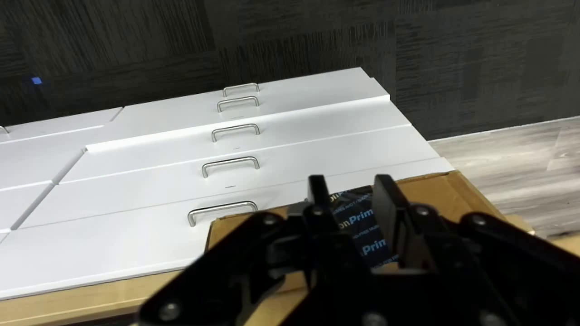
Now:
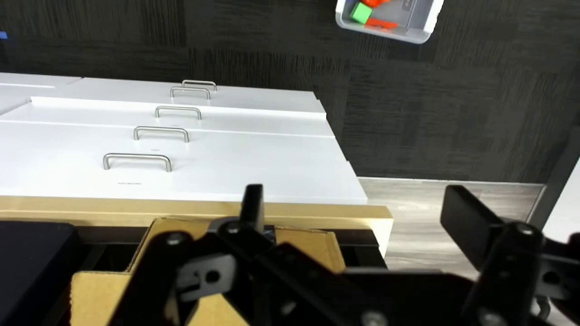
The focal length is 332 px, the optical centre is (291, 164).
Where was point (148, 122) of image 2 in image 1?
[209, 152]
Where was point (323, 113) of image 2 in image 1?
[385, 94]
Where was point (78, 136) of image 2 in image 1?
[147, 185]
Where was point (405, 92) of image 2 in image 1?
[460, 41]
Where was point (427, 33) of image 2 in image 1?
out of view
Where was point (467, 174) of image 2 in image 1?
[542, 115]
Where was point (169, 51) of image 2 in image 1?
[199, 57]
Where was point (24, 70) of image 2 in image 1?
[66, 110]
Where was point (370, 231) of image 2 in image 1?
hidden
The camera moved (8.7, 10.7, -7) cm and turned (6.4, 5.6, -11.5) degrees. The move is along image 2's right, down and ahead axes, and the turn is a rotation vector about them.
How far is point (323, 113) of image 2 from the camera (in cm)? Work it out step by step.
Match in image 1: (385, 94)
Lens distortion: small
With the camera's turn undone = (385, 94) rotated by (-6.4, -5.6, 11.5) degrees = (358, 149)
Shift in y = 149 − 113 = 36 px
Pixels from centre = 149 − 164 = -15 px
Depth = (focal length × move down − pixels from centre × move ahead) / shift = (332 × 10.7 − (-15) × (-7)) / 36 = (3552.4 − 105) / 36 = 3447.4 / 36 = 95.8 cm
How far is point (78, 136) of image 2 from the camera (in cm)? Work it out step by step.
Match in image 1: (147, 185)
Lens distortion: small
With the camera's turn undone = (147, 185) rotated by (-6.4, -5.6, 11.5) degrees = (100, 190)
Shift in y = 190 − 136 = 54 px
Pixels from centre = 190 − 164 = 26 px
Depth = (focal length × move down − pixels from centre × move ahead) / shift = (332 × 10.7 − 26 × (-7)) / 54 = (3552.4 − (-182)) / 54 = 3734.4 / 54 = 69.2 cm
